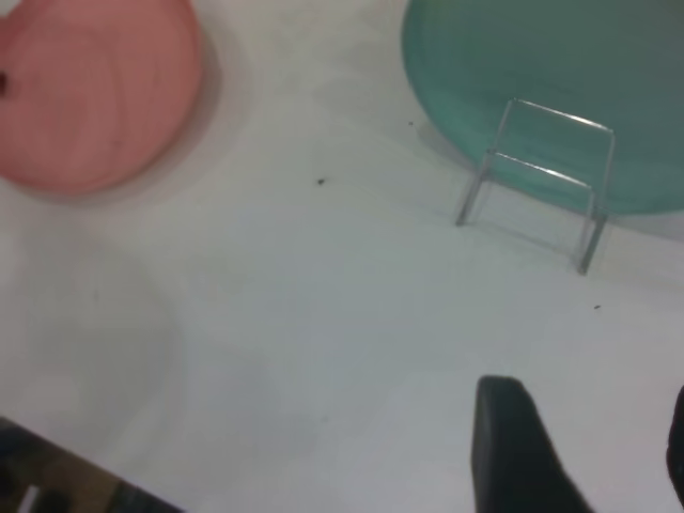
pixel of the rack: (545, 176)
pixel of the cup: Not in frame
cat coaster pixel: Cat coaster not found
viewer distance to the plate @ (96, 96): 51.9 centimetres
